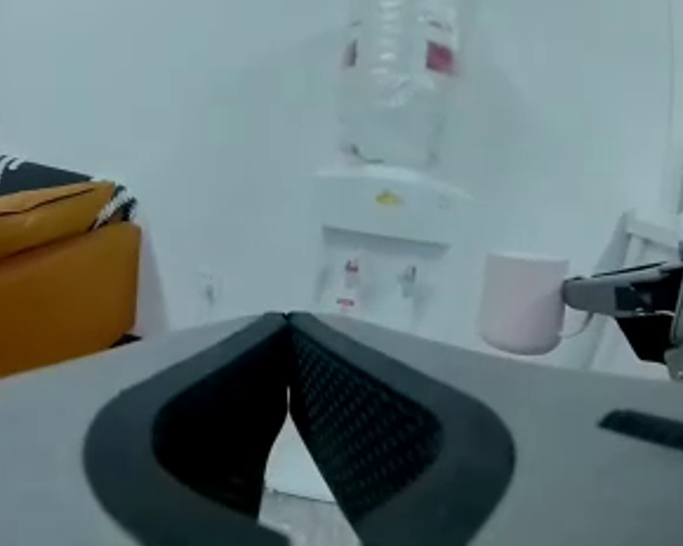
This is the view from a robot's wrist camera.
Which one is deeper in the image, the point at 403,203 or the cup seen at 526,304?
the point at 403,203
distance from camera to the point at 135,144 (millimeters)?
~978 mm
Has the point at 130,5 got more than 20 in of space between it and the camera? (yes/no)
yes
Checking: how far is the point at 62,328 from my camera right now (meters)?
~0.792 m
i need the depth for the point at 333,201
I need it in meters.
~0.662 m
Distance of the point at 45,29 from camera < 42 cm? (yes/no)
no
